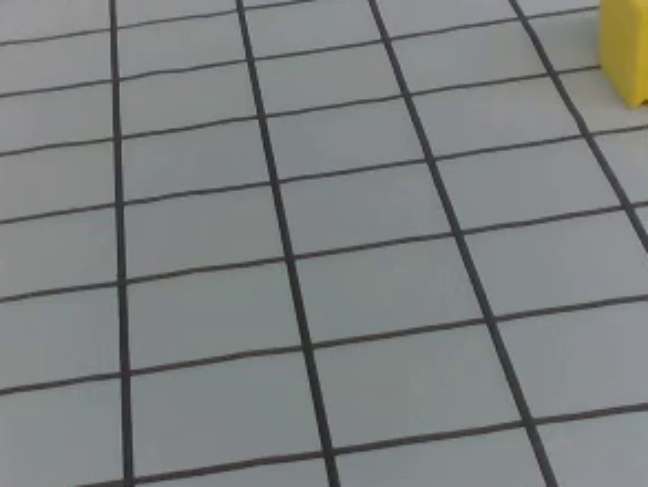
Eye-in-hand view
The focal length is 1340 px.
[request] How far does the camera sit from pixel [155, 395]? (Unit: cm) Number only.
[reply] 34.0
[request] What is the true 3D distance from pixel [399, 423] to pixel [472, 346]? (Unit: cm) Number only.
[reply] 3.4
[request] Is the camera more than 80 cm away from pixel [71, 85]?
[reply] No.
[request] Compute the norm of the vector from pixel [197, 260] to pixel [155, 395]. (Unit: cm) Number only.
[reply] 5.8
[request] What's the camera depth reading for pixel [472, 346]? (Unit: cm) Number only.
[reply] 34.8
